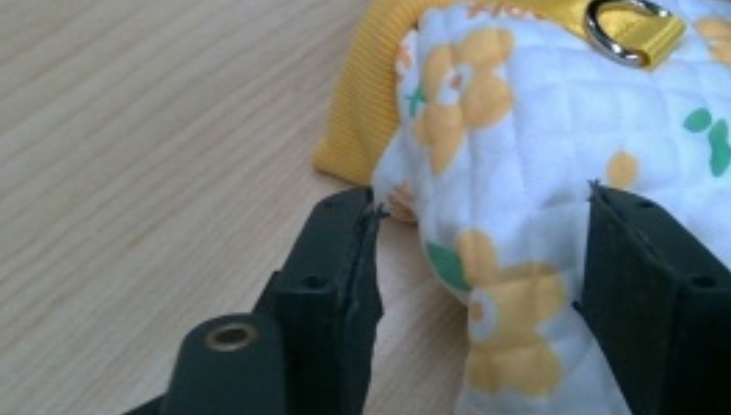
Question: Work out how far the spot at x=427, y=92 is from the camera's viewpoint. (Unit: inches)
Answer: Roughly 5.0 in.

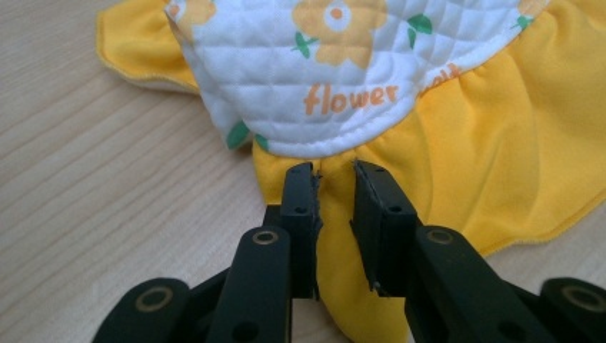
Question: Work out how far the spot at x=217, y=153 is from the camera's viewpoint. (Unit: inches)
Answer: Roughly 4.9 in.

